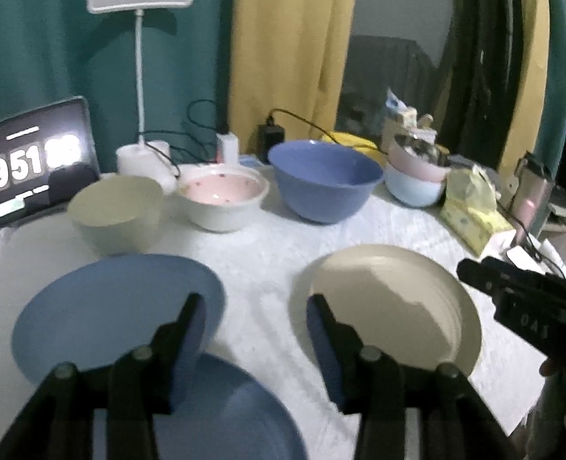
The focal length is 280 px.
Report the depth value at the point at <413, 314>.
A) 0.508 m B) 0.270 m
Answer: B
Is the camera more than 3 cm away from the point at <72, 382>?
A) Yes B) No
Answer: A
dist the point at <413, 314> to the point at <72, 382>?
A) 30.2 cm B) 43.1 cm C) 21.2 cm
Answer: A
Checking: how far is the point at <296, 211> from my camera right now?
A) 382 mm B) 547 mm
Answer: A
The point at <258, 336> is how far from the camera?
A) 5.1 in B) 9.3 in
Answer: B
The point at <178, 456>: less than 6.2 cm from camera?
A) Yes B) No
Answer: B
